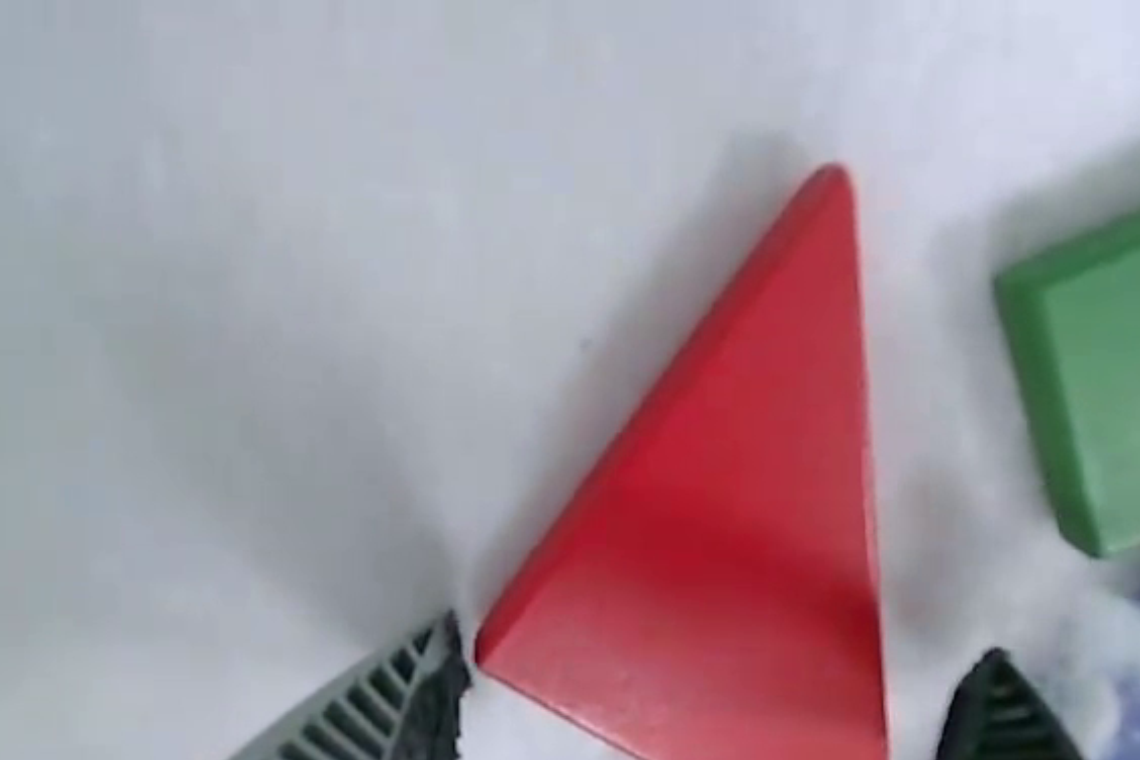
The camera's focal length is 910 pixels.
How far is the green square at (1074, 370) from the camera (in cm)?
10.6
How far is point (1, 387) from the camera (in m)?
0.10
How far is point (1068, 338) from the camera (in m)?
0.10
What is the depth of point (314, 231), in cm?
10.0
